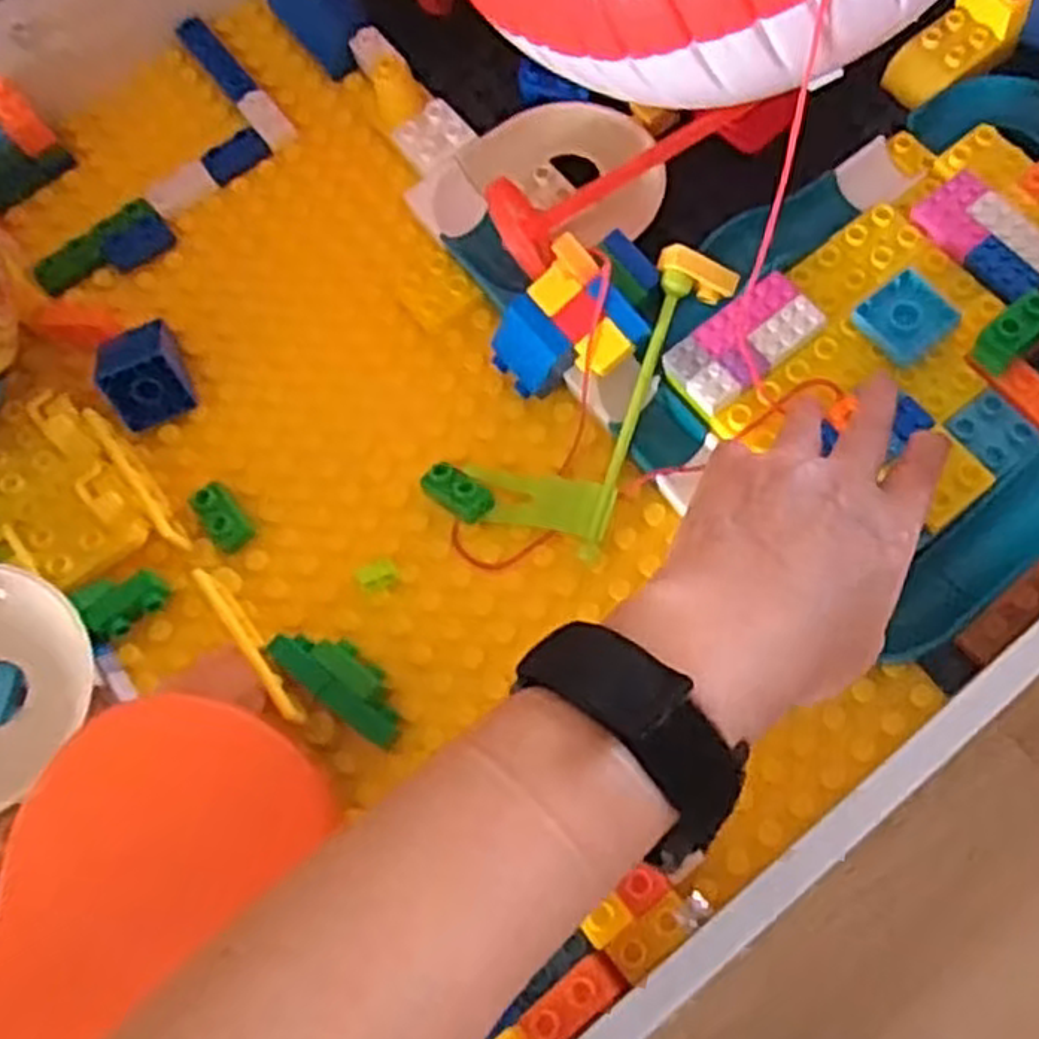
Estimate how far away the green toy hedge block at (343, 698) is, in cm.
40.5
